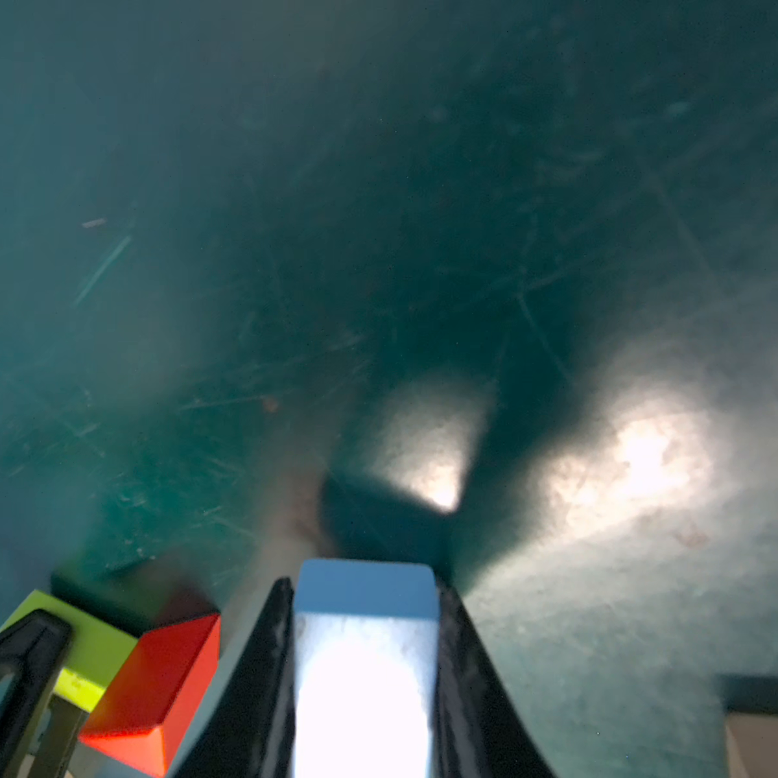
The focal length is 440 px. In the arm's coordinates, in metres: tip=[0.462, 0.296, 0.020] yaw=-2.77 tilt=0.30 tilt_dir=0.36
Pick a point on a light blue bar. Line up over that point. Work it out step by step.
Light blue bar: pixel (366, 666)
Going straight down, the gripper lands at: (364, 632)
Gap right in the picture ≈ 0.004 m
Gap up in the picture ≈ 0.008 m (measured parallel to the ground, though from here the point appears below the landing spot)
Picture right, in the arm's axes = (cos(yaw), sin(yaw)) = (cos(-2.77), sin(-2.77)) = (-0.932, -0.363)
Picture up, in the arm's axes = (-sin(yaw), cos(yaw)) = (0.363, -0.932)
Move = gap right * picture right + gap up * picture up = 0.004 * (-0.932, -0.363) + 0.008 * (0.363, -0.932) = (-0.001, -0.009) m
New position = tip + move = (0.462, 0.296) + (-0.001, -0.009) = (0.461, 0.287) m
Distance to move = sqrt((-0.001)^2 + (-0.009)^2) = 0.009 m
Lined up before the move (within 0.02 m)? 0.009 < 0.02, so yes
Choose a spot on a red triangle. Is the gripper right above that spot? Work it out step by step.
Red triangle: pixel (155, 687)
Going straight down, the gripper lands at: (364, 632)
Gap right in the picture ≈ -0.051 m
Gap up in the picture ≈ -0.028 m
Picture right, in the arm's axes = (cos(yaw), sin(yaw)) = (cos(-2.77), sin(-2.77)) = (-0.932, -0.363)
Picture up, in the arm's axes = (-sin(yaw), cos(yaw)) = (0.363, -0.932)
Move = gap right * picture right + gap up * picture up = -0.051 * (-0.932, -0.363) + (-0.028) * (0.363, -0.932) = (0.037, 0.045) m
New position = tip + move = (0.462, 0.296) + (0.037, 0.045) = (0.499, 0.341) m
Distance to move = sqrt(0.037^2 + 0.045^2) = 0.058 m
Lined up (within 0.02 m)? 0.058 >= 0.02, so no
